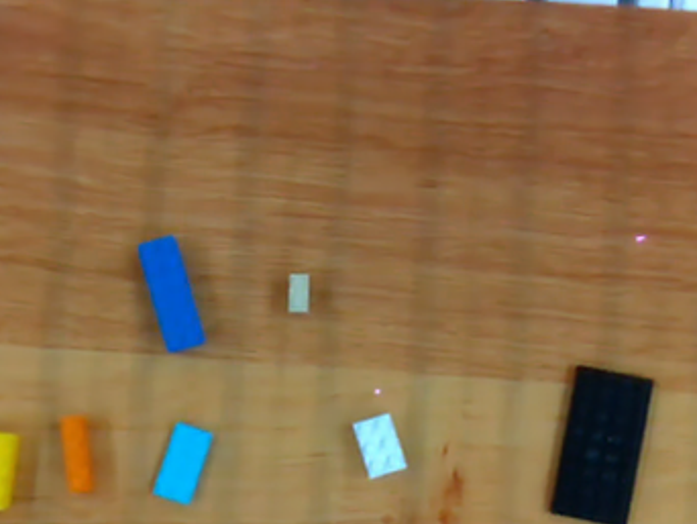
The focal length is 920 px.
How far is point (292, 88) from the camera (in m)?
0.40
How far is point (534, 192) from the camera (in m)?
0.40
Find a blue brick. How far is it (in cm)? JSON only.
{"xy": [170, 296], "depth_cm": 39.0}
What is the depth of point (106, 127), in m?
0.40
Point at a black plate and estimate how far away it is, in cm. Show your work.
Position in the image: (602, 445)
Endpoints: (587, 521), (615, 373)
Apparent span = sqrt((615 - 587)^2 + (521 - 373)^2) = 151 px
Actual span ≈ 6.4 cm
Depth = focal length * actual span / apparent span = 920 * 6.4 / 151 = 39.0 cm
